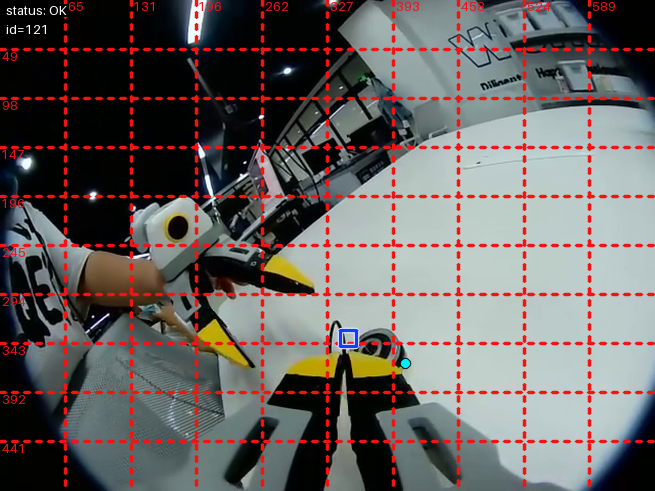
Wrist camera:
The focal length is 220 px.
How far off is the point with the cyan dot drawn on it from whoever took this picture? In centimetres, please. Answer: 13.6 centimeters
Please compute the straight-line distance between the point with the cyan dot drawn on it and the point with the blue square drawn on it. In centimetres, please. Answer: 6.9 centimeters
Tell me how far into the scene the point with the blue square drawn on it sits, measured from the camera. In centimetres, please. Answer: 19.4 centimeters
